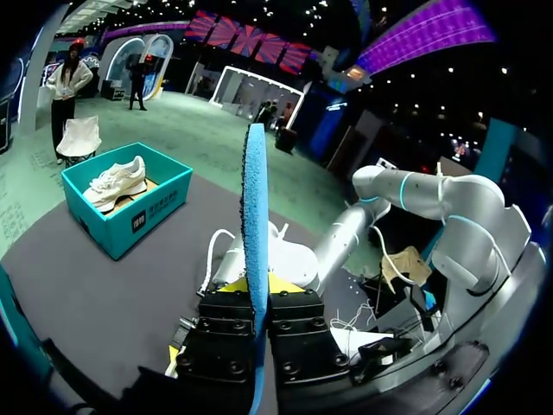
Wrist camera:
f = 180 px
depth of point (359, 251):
2.54 meters.
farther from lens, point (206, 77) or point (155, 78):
Point (206, 77).
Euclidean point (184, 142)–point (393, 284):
4.00 meters.
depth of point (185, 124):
3.93 meters.
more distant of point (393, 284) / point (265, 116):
Point (265, 116).
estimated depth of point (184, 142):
3.11 meters.
